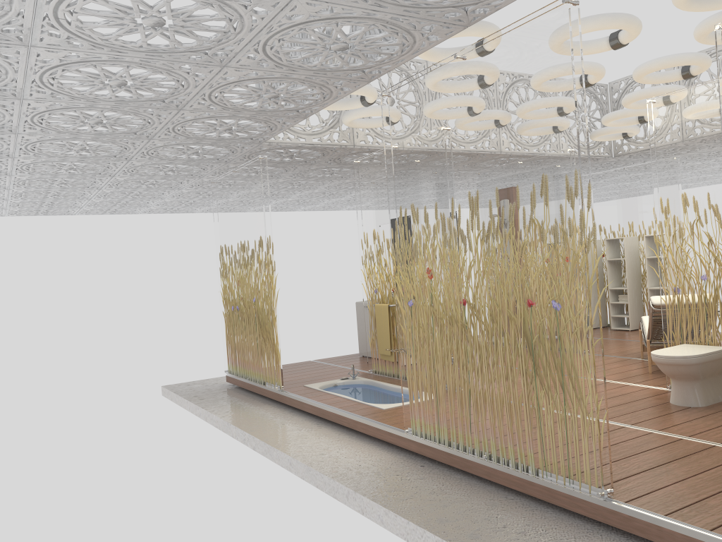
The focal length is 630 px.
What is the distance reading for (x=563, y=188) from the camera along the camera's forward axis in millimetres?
3304

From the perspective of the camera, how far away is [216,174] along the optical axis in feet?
29.8

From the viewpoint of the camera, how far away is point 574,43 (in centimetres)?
327

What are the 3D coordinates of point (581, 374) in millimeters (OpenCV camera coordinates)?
(1156, 542, 3280)

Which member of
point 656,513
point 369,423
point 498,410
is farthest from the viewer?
point 369,423

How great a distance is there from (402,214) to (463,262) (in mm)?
749

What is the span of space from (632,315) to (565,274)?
724 centimetres

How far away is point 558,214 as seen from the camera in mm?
3345

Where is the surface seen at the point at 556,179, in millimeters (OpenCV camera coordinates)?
(1044, -487, 3338)

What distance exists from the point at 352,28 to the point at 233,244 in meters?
3.43

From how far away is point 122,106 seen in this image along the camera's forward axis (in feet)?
17.3

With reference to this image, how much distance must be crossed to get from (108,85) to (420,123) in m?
2.38

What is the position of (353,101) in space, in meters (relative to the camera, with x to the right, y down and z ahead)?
(-0.08, -1.80, 6.65)

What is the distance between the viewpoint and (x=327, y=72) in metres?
4.76

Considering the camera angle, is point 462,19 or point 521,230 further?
point 462,19

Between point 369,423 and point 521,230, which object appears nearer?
point 521,230

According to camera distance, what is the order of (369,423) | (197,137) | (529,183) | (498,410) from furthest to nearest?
(197,137)
(369,423)
(498,410)
(529,183)

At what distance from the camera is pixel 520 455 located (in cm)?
371

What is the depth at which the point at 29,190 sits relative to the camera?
9338 mm

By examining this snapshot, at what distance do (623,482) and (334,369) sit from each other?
16.4ft

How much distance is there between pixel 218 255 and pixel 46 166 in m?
2.32

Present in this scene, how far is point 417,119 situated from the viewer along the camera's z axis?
437 centimetres

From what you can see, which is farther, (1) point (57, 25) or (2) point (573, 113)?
(1) point (57, 25)
